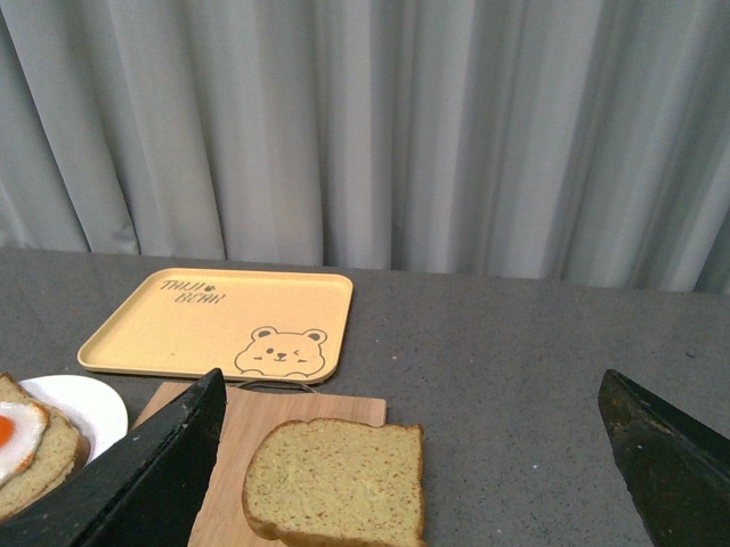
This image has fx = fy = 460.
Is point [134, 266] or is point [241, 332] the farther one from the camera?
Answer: Point [134, 266]
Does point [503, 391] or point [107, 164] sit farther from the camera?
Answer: Point [107, 164]
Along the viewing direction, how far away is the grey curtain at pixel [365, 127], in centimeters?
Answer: 61.1 centimetres
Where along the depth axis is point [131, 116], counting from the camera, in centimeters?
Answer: 63.2 centimetres
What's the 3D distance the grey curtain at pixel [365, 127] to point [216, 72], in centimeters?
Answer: 21.3 centimetres
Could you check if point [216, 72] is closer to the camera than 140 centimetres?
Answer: Yes
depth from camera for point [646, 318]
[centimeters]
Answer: 60.5 centimetres
